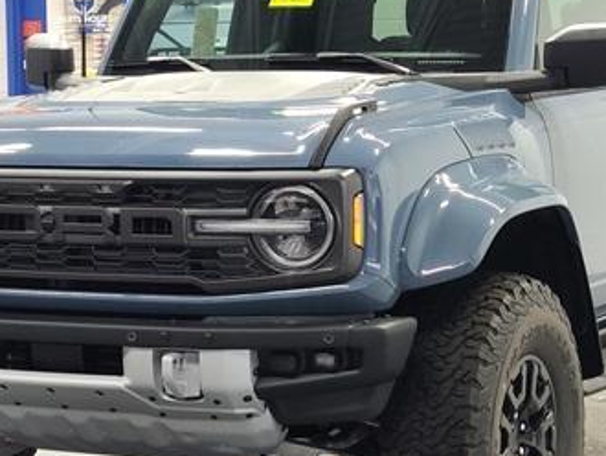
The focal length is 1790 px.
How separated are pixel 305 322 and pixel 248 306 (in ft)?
0.46

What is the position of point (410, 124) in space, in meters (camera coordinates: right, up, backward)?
(0.25, 0.25, -4.25)

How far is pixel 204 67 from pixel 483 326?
1414 mm

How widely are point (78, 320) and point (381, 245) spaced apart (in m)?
0.74

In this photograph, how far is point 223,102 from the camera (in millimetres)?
4497

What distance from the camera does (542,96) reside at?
4915 mm

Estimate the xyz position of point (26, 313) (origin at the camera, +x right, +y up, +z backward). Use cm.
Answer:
(-66, -20, -428)

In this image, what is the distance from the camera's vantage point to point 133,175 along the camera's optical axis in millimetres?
4110

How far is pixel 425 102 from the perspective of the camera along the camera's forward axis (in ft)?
14.6

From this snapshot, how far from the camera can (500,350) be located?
422cm

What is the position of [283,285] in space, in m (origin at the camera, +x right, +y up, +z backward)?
(-0.04, -0.13, -4.02)

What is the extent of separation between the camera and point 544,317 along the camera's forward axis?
445 cm

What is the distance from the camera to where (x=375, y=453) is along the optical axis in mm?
4506

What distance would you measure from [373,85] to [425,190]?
1.76 ft

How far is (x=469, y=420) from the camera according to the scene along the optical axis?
4.13 metres

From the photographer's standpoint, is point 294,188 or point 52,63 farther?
point 52,63

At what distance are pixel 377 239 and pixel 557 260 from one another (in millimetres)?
965

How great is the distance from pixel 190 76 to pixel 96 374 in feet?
3.94

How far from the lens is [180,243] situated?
4057 millimetres

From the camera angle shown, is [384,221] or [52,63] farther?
[52,63]

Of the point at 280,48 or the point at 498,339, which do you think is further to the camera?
the point at 280,48
